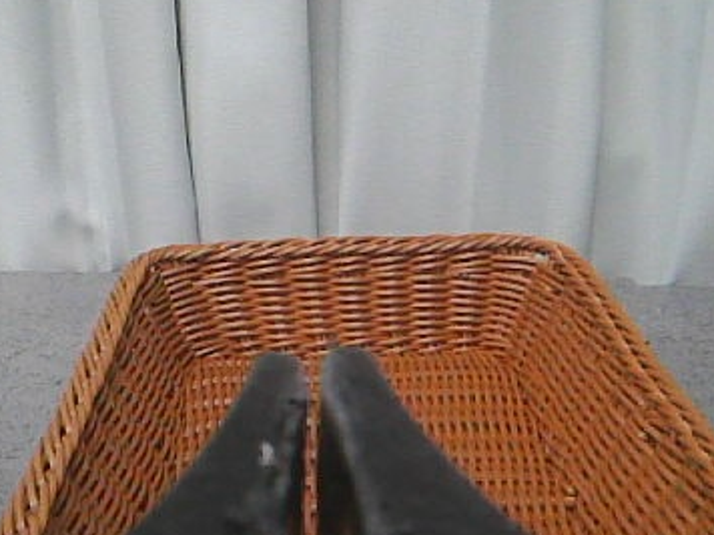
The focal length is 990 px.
**Relative to the camera, is point <17, 373> farther off than point <592, 411>?**
Yes.

**Looking at this photo, what's the depth of point <384, 167> in millimetres?**
649mm.

**Could you estimate how far point <404, 11> is from the camera in millimetres?**
604mm.

**Camera distance of point <325, 451> in millimetres?**
96mm.

**Which is at a greater distance from the camera, point <598, 367> or point <297, 351>?**
Point <297, 351>.

**How far would I have to move to get from point <384, 167> to point <325, 451> in a straight line in millimetres?**
560mm.

